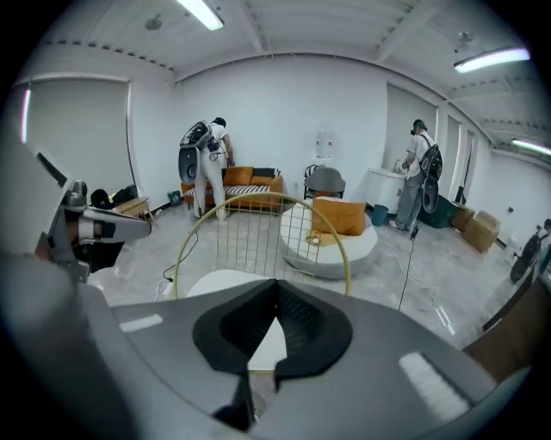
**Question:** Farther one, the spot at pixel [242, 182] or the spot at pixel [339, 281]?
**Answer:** spot at pixel [242, 182]

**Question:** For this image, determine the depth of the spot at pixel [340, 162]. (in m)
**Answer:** 2.01

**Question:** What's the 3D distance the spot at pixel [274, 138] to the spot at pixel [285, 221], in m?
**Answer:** 1.60

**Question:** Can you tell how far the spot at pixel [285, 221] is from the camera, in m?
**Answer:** 1.25

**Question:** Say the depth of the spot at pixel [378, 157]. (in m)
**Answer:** 1.83

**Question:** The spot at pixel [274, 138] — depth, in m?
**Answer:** 2.03

